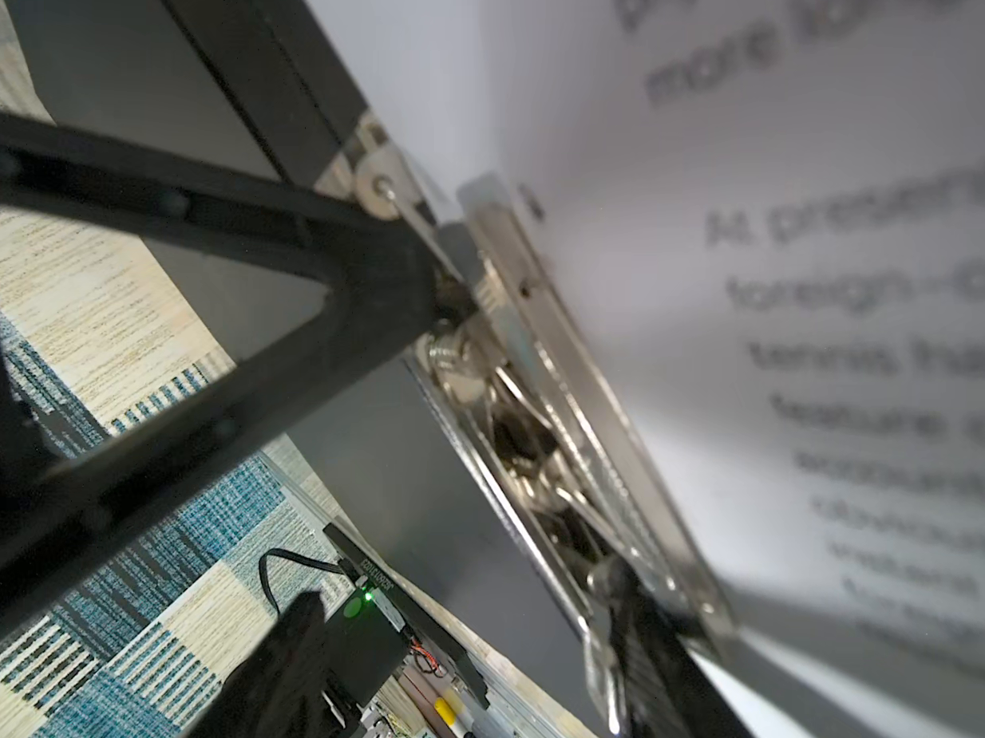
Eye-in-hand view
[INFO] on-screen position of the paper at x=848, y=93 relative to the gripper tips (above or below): Above.
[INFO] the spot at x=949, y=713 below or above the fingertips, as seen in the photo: Below.
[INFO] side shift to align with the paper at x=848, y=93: 28 mm right.
